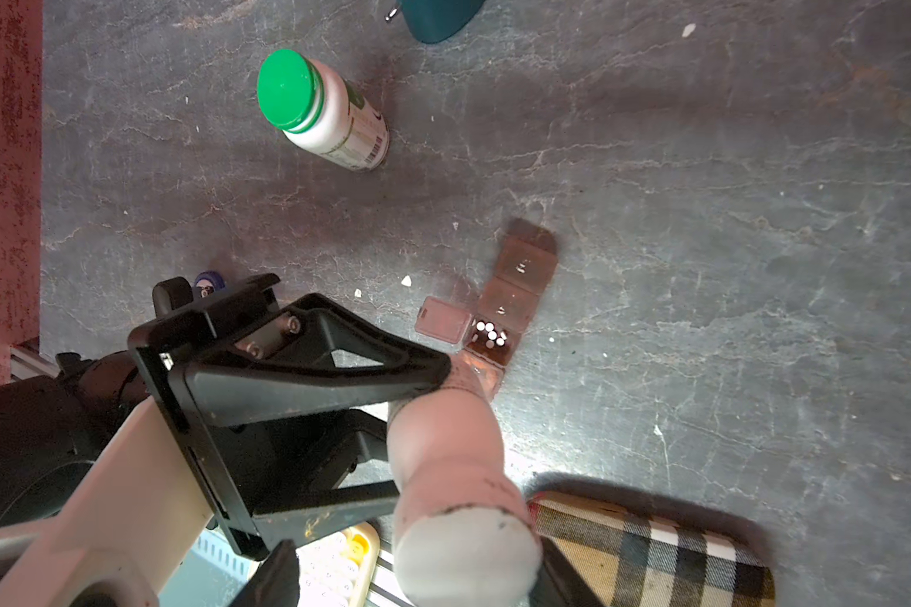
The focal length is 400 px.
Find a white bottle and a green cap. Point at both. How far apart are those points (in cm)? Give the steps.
White bottle: pixel (321, 114), depth ≈ 24.7 cm
Green cap: pixel (290, 82), depth ≈ 23.4 cm
Offset in the image plane ≈ 1.9 cm
Depth offset = 24.7 - 23.4 = 1.3 cm
Straight-line distance = sqrt(offset in the image plane^2 + depth offset^2) = sqrt(1.9^2 + 1.3^2) = 2.3 cm
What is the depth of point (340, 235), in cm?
35.7
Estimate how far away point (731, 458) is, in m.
0.272
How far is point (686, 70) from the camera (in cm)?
25.2
